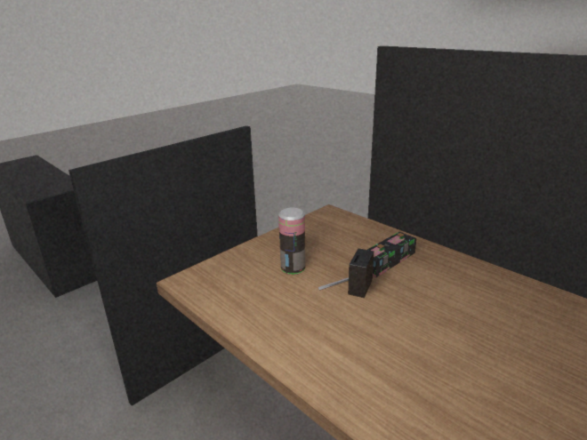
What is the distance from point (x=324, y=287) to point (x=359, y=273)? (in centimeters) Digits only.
8.5
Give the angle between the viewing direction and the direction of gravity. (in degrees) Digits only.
64
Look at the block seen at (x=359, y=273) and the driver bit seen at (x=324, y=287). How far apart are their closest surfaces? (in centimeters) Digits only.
0.6
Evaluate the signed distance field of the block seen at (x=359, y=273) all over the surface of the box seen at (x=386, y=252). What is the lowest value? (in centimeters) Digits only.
1.1
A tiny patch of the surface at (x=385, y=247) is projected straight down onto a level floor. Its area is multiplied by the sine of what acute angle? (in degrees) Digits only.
90
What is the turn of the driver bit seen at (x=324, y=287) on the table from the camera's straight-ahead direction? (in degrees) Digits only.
64
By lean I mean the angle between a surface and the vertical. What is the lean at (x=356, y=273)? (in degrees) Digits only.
0
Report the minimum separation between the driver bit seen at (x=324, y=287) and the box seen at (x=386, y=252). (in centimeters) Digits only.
4.0
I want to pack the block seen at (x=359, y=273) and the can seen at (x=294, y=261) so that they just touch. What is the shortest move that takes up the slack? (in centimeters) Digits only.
10.7
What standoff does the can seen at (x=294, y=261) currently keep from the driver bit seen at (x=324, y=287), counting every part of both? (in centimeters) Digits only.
6.3
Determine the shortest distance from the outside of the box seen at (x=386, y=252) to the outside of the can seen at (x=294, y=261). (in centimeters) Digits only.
11.1
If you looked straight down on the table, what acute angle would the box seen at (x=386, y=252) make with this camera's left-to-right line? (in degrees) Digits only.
43
